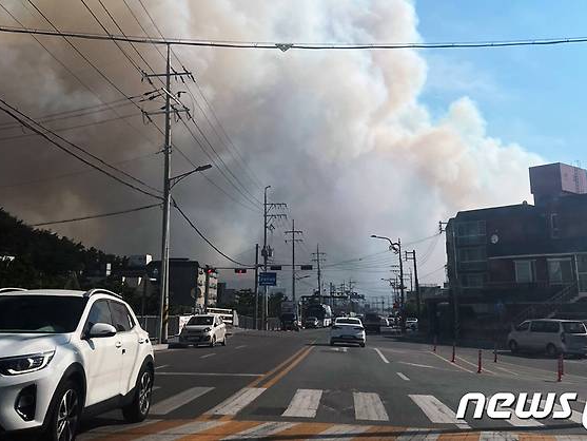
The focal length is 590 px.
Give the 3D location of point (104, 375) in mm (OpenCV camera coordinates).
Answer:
(-2175, 1781, 6858)

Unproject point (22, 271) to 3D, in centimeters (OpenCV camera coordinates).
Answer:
(-1375, 260, 3027)

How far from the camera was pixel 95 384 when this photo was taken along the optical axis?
6.58m

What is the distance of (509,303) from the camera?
169 ft

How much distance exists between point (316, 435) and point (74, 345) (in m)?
3.10

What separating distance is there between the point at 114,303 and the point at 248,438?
257 cm

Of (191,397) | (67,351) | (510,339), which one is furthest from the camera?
(510,339)

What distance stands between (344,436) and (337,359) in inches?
577

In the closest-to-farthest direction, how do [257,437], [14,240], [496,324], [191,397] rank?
[257,437]
[191,397]
[496,324]
[14,240]

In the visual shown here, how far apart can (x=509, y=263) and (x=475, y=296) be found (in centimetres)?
453

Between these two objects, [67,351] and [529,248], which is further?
[529,248]

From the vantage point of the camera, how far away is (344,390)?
11964 mm

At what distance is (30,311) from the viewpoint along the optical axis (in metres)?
6.74

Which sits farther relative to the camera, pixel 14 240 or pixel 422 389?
pixel 14 240

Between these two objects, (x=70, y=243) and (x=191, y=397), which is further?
(x=70, y=243)

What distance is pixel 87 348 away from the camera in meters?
6.43

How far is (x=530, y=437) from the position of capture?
7.36m

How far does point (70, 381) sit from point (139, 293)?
7096 cm

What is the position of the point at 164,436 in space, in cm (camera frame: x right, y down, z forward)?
(-152, 254, 700)

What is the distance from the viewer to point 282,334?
52.1 meters

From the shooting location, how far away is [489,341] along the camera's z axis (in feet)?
154

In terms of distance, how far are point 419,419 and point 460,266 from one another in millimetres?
54812

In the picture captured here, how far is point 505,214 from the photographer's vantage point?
5972cm
